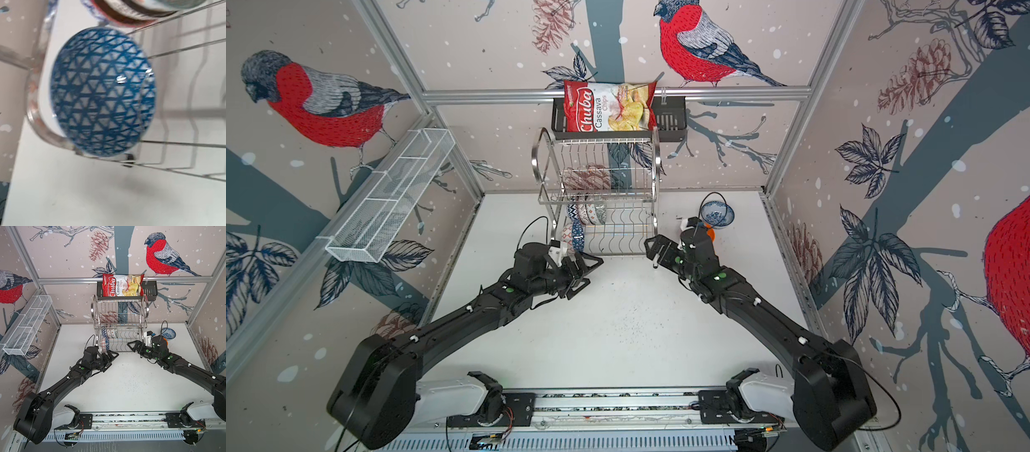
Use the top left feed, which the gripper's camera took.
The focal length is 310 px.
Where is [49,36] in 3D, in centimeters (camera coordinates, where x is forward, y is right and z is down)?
(33.0, -6.8, -7.8)

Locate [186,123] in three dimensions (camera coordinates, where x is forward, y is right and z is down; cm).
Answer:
(34.1, 7.9, 0.9)

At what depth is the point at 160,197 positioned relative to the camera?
0.35m

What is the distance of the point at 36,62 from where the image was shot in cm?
31.9

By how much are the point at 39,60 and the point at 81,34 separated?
58 millimetres

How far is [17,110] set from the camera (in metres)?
0.75

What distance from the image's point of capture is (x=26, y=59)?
0.31m

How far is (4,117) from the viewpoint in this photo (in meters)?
0.73

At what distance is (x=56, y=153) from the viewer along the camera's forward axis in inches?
21.44

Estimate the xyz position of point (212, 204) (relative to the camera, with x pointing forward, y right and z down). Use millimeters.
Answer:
(299, 92, 79)

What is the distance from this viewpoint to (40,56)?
0.32 metres

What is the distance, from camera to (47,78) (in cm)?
33.1

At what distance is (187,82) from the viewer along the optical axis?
1.151 ft
